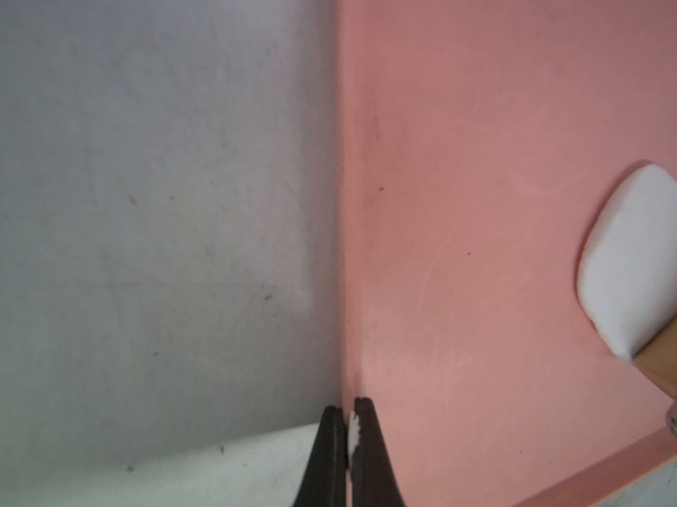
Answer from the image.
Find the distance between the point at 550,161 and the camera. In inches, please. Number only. 3.9
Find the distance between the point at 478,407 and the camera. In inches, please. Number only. 4.9
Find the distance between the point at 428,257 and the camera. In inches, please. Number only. 3.7
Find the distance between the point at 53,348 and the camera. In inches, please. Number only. 2.5
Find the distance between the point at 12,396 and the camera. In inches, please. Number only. 2.5
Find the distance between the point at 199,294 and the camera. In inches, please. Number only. 2.8
